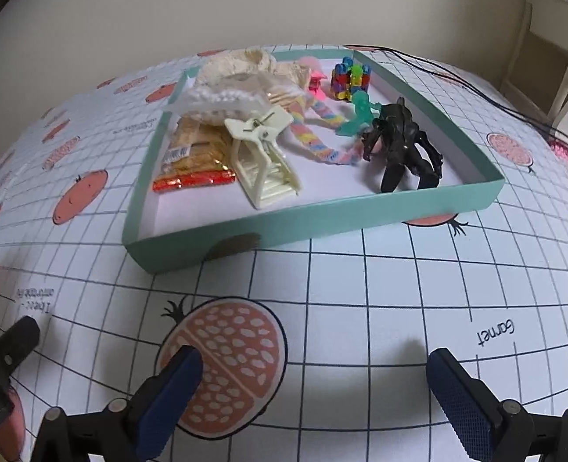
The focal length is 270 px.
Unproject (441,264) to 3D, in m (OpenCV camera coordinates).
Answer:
(0.087, 0.017, 0.131)

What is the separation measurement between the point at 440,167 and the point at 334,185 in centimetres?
7.7

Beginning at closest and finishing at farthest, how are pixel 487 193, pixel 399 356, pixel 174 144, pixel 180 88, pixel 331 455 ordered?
pixel 331 455 → pixel 399 356 → pixel 487 193 → pixel 174 144 → pixel 180 88

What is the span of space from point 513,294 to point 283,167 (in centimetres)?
15.8

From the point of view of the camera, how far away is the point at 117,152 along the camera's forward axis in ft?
0.781

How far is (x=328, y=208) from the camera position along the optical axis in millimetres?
127

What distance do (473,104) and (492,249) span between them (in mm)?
275

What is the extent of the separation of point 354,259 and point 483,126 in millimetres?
265

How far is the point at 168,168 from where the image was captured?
163mm

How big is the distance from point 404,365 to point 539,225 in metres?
0.175

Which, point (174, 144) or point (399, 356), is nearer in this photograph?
point (399, 356)

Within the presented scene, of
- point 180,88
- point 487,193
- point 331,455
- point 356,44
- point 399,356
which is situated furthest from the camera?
point 356,44

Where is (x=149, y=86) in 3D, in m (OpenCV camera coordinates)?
(-0.234, -0.254, 0.374)

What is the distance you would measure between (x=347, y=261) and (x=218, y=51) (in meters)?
0.533

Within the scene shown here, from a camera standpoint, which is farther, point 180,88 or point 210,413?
point 180,88

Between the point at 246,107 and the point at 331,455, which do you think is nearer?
the point at 331,455

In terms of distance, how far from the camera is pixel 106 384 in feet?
0.336

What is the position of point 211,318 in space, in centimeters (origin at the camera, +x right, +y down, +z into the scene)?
(-3.6, 4.1, 12.3)

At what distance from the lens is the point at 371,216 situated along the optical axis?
0.453ft

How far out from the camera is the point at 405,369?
99 millimetres

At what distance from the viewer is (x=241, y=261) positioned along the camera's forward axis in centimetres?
14.2

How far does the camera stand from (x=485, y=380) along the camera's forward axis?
3.48 inches

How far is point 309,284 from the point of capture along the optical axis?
13.0 centimetres
